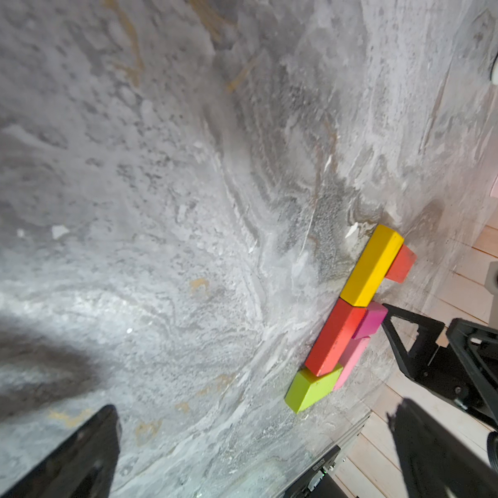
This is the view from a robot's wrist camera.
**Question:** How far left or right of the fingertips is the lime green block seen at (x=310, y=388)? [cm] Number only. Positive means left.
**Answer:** -4.2

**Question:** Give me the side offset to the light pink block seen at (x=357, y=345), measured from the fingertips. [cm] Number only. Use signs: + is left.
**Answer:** -9.1

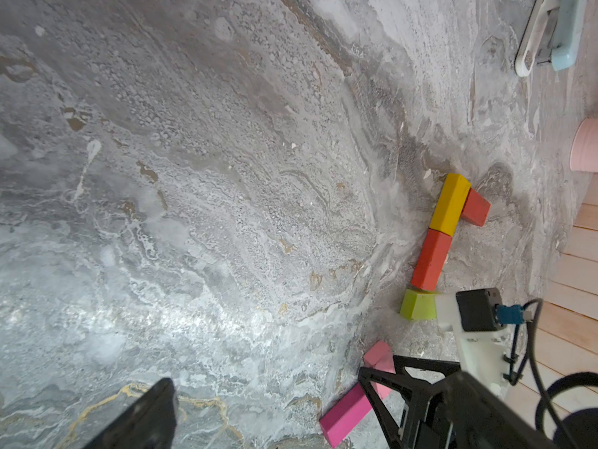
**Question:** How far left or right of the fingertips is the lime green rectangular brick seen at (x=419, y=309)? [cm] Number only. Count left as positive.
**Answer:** -11.5

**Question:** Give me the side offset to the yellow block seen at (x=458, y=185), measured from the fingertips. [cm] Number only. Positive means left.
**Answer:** -15.2

